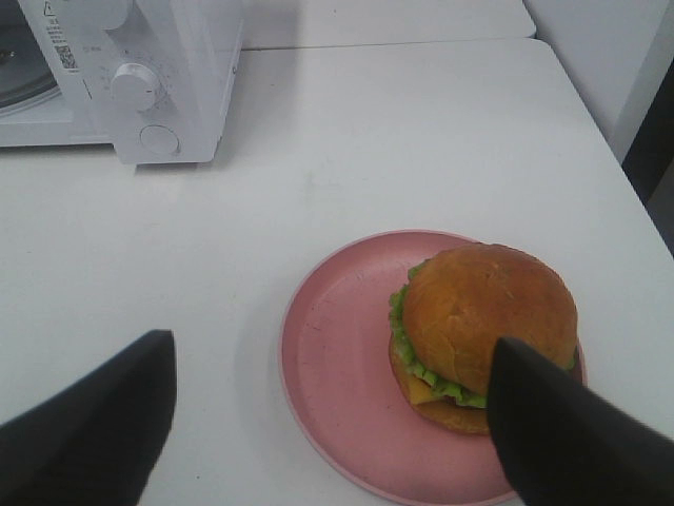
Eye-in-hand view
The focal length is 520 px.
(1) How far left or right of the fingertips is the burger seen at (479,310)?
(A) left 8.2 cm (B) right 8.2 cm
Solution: (B)
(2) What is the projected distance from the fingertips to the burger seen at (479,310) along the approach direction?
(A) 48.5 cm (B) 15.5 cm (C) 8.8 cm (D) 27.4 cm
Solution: (B)
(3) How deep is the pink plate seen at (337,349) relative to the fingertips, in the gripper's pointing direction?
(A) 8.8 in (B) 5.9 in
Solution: (A)
